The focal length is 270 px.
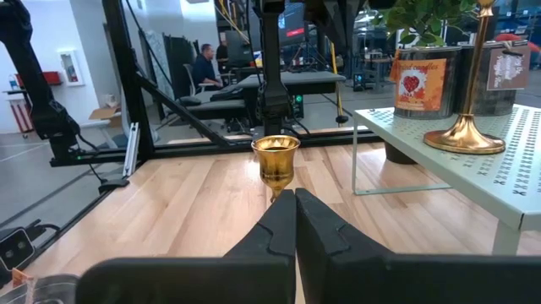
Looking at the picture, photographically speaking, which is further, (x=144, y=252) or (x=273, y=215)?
(x=144, y=252)

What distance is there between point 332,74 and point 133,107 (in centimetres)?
83.3

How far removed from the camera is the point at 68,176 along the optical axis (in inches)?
31.36

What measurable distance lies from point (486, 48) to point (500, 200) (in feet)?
0.85

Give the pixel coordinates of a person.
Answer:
(204, 62)

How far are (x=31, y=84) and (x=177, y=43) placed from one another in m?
5.04

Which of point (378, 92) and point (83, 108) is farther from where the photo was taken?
point (378, 92)

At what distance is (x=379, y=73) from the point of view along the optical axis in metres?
5.39

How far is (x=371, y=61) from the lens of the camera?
207.79 inches

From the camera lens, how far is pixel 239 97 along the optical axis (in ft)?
4.14

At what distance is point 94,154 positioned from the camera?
78.4 cm

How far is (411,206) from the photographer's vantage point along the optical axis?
444 mm

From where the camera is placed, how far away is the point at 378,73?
5382 millimetres

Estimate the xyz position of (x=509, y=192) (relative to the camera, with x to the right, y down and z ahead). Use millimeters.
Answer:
(156, 25, 177)

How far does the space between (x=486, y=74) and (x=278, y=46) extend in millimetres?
442

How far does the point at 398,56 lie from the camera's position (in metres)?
0.38

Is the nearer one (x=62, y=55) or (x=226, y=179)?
(x=226, y=179)

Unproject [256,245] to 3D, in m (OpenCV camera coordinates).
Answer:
(-0.003, 0.021, 0.063)
